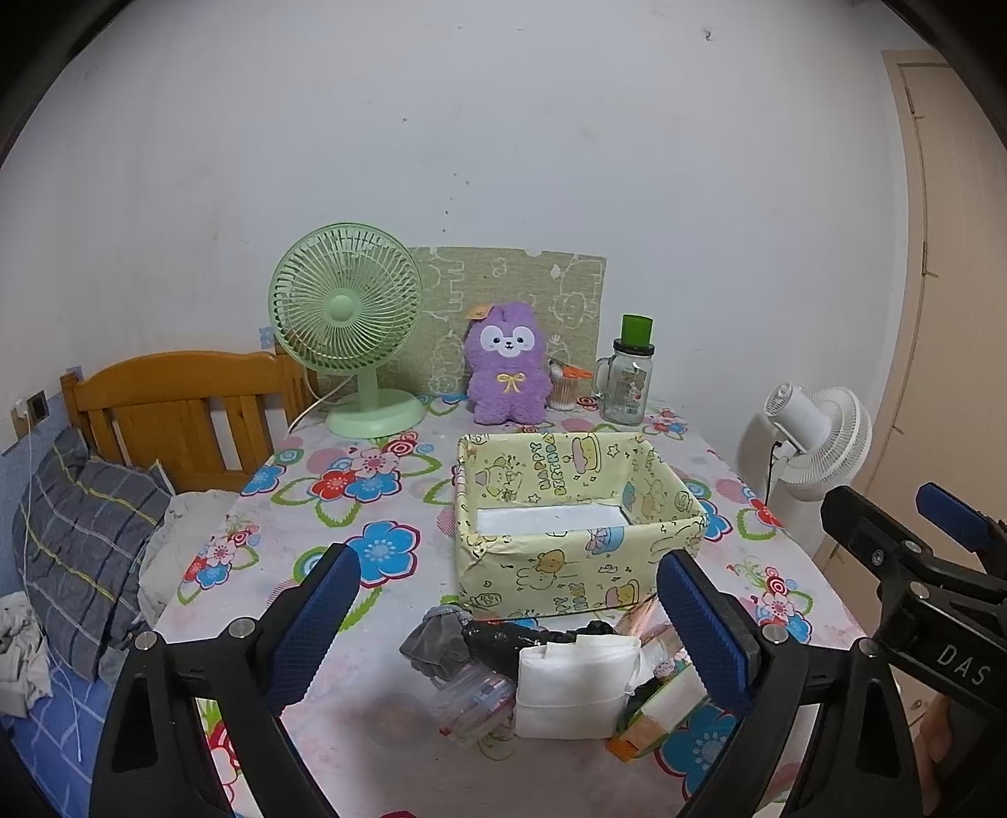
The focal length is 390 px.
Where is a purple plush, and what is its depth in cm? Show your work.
Location: (507, 365)
Edge pixels: (469, 367), (545, 362)
Apparent size = sqrt((545 - 469)^2 + (367 - 362)^2) = 76 px
Actual size ≈ 12.6 cm
Depth = focal length * actual size / apparent size = 390 * 12.6 / 76 = 64.7 cm
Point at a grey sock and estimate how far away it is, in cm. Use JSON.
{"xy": [438, 639], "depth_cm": 24.1}
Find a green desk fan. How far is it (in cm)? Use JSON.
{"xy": [350, 328], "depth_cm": 45.8}
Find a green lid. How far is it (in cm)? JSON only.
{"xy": [637, 331], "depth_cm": 59.1}
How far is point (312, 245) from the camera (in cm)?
40.2
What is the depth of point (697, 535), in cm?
27.6
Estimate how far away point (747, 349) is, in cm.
75.8
